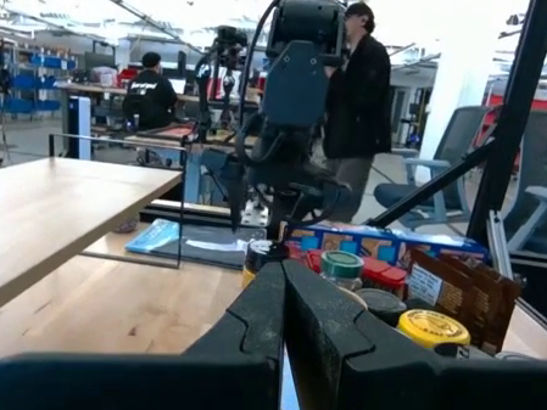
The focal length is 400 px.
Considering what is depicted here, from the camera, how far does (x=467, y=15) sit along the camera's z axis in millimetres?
3485

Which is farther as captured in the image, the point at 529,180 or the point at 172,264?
the point at 529,180

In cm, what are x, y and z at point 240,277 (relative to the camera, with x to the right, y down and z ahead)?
(-5.0, 10.9, 58.4)

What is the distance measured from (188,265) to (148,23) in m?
4.218

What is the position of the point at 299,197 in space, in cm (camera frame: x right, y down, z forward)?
(2.8, -0.8, 46.0)

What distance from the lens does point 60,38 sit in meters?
4.091

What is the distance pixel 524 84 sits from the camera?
650 mm

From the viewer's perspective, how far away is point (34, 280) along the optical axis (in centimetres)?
22.9

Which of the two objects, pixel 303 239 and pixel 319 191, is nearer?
pixel 319 191

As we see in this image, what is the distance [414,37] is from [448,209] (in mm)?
2943

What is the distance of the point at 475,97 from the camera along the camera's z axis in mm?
3612

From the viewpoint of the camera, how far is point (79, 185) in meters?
0.417

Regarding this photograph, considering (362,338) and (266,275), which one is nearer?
(362,338)

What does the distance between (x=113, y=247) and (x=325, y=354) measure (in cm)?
62.6

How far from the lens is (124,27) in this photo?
4.103 m

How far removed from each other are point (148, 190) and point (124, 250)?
0.774ft

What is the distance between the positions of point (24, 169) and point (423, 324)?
459 mm

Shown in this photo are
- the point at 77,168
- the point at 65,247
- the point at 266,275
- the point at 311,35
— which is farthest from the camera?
the point at 77,168

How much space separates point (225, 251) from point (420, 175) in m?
1.923

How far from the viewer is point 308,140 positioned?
1.348ft

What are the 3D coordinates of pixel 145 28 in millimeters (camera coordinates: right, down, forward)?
(-1370, -1888, 4118)

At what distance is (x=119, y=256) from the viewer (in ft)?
1.970

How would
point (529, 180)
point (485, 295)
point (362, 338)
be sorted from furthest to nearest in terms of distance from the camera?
point (529, 180) > point (485, 295) > point (362, 338)
